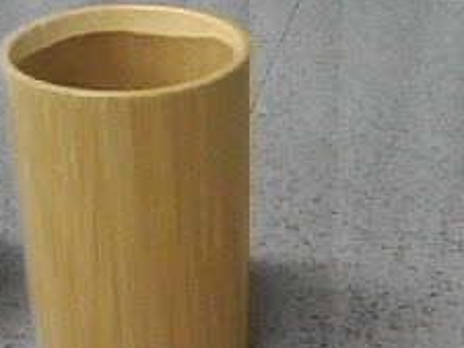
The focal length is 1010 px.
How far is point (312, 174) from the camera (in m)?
0.52
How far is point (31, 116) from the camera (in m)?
0.30
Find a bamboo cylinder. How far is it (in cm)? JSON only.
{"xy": [126, 95], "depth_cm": 29.4}
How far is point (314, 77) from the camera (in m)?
0.63
